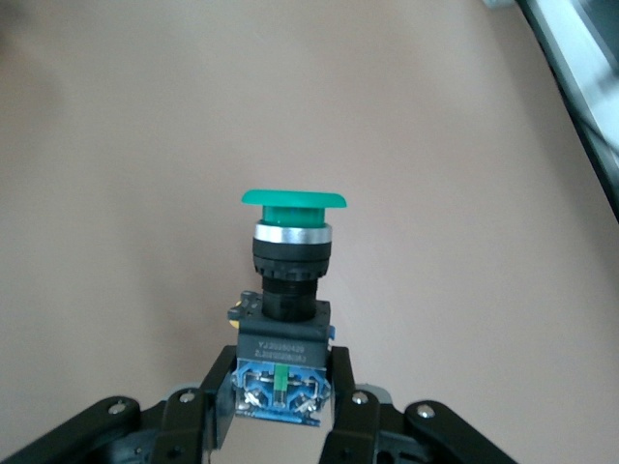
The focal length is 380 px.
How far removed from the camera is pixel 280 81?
1.211 feet

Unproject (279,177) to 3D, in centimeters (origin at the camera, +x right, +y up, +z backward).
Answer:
(-3.1, 5.4, -35.9)

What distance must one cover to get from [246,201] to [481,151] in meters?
0.319

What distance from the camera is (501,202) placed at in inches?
14.51

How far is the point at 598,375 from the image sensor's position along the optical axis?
1.160 ft

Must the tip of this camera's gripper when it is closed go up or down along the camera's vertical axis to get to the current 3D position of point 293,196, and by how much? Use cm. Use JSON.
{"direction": "up", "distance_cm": 7.2}

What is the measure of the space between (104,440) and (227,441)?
26.5 cm

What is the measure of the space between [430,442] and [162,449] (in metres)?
0.068

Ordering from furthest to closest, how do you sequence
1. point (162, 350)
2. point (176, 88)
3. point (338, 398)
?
point (176, 88)
point (162, 350)
point (338, 398)

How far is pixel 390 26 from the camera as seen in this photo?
0.383 m

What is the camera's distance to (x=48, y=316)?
0.333 m

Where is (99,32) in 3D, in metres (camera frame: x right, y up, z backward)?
(-0.209, 0.198, -0.364)

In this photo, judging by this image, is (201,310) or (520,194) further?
(520,194)

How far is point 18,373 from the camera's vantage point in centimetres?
32.6

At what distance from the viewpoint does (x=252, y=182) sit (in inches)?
14.05

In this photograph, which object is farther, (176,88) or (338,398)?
(176,88)

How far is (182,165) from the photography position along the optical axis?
1.164 feet

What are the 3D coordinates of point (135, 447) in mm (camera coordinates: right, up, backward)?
(-49, -60, -104)

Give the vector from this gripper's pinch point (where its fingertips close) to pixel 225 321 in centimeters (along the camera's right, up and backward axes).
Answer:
(-6.8, -2.0, -17.7)

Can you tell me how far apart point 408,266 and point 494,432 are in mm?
171

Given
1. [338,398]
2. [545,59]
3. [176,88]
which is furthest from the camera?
[545,59]

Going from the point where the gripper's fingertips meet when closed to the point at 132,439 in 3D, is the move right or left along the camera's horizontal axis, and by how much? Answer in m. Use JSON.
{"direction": "left", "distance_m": 0.040}

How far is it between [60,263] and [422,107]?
375 mm

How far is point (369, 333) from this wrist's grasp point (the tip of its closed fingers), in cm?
19.6

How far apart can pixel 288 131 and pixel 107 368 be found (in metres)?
0.273

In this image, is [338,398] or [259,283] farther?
[259,283]

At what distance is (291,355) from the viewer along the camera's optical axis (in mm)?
130
